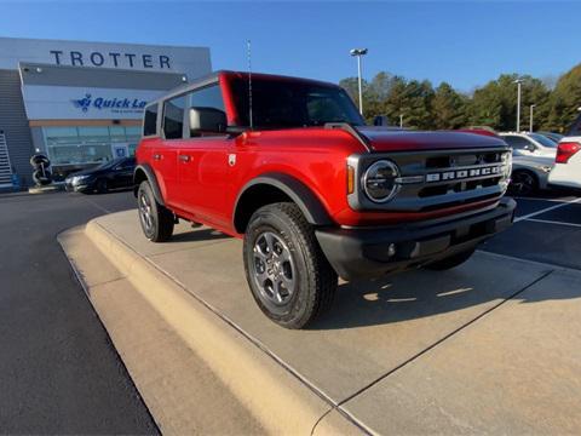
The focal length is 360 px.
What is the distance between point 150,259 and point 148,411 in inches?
96.9

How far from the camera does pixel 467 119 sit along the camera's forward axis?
5640 centimetres

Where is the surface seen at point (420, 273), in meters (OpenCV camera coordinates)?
(1.27, 0.54, 3.47)

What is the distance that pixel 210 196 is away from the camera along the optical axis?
3456 millimetres

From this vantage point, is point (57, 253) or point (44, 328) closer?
point (44, 328)

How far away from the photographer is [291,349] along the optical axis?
7.62ft

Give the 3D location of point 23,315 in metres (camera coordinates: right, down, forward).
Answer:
(-2.47, 0.90, 3.41)

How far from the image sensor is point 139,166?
205 inches

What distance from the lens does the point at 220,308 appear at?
116 inches

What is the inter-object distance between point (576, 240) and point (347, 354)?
3.96 metres

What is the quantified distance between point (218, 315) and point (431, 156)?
1.94 m

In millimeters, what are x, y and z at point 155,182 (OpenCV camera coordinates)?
(-1735, -461, 4690)

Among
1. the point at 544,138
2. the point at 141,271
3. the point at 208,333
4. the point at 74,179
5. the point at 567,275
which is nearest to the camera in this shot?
the point at 208,333

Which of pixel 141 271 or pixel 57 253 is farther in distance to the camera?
pixel 57 253

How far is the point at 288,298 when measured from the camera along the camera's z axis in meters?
2.50

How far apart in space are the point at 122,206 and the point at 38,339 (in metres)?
8.15

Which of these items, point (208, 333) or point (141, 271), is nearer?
point (208, 333)

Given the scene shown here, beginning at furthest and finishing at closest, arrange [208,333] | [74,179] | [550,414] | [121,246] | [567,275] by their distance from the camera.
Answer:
[74,179] > [121,246] > [567,275] > [208,333] > [550,414]

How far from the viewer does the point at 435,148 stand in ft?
7.47

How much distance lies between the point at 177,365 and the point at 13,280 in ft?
10.5

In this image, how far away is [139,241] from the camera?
5.25m

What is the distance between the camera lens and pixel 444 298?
9.56 ft

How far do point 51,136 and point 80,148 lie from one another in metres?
1.64
